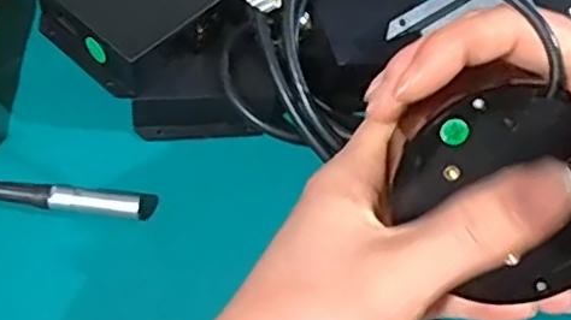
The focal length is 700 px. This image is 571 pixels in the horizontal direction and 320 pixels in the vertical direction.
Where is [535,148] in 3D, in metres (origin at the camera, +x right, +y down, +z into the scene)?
(0.076, -0.004, 0.224)

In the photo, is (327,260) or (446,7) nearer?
(327,260)

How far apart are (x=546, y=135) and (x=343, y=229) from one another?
0.223 feet

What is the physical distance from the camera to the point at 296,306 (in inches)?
8.60

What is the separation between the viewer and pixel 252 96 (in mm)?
329

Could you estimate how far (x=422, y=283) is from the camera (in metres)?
0.210

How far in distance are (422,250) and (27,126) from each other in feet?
0.665

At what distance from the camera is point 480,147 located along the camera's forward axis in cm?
22.5

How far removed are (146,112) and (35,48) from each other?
0.229 ft

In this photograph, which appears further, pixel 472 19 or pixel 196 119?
pixel 196 119

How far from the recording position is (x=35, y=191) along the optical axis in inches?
11.72

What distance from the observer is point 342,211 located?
23.4 cm

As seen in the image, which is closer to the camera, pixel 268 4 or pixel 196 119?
pixel 268 4

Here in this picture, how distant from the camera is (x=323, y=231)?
23.1 centimetres

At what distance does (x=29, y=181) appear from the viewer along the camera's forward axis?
0.308 meters

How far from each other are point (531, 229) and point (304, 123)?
0.118 metres

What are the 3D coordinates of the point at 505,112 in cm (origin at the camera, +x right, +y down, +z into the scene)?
(6.7, -1.5, 22.2)

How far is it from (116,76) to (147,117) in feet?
0.090

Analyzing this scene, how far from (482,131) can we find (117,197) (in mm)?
159

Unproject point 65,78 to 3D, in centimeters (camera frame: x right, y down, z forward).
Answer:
(-10.9, -4.0, 34.1)

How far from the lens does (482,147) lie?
0.738ft

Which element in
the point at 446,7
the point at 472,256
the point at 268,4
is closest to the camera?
the point at 472,256

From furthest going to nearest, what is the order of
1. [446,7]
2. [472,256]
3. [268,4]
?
[446,7] → [268,4] → [472,256]
